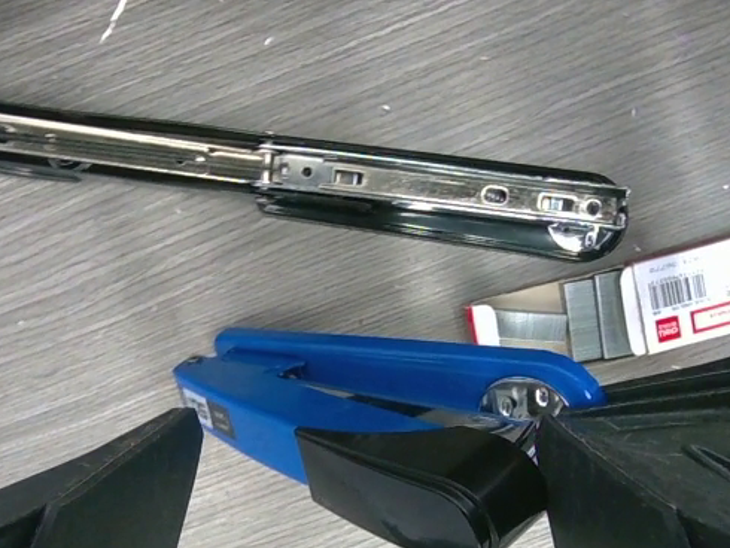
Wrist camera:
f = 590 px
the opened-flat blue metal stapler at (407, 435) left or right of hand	right
